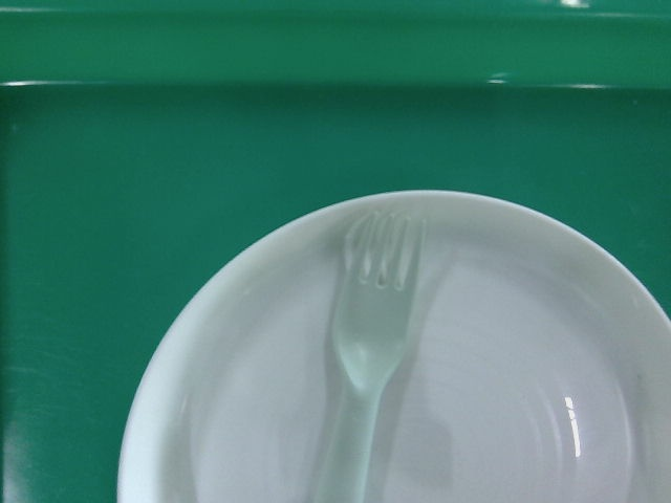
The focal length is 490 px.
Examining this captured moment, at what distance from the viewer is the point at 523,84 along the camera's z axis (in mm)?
170

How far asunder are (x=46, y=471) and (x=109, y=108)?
12.6cm

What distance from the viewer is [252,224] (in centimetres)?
16.9

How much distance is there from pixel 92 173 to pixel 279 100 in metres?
0.069

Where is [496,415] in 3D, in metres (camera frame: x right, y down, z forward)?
(0.055, 0.055, 0.166)

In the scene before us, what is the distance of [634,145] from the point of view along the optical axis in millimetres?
173

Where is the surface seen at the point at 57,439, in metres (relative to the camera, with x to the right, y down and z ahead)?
(-0.095, 0.064, 0.166)

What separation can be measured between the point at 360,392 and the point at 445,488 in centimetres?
4.4

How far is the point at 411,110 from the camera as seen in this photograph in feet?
0.556

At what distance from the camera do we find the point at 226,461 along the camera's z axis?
0.160m

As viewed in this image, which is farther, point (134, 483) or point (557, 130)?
point (557, 130)

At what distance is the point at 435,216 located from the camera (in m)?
0.154

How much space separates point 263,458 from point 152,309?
0.063 metres

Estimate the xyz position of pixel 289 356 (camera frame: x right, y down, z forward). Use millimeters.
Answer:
(-15, 34, 162)

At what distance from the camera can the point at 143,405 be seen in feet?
0.477

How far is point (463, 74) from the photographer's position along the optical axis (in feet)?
0.542

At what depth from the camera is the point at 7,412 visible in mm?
165

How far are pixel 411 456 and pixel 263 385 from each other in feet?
0.182

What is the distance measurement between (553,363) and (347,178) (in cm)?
9.5

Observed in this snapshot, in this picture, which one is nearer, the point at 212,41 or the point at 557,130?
the point at 212,41
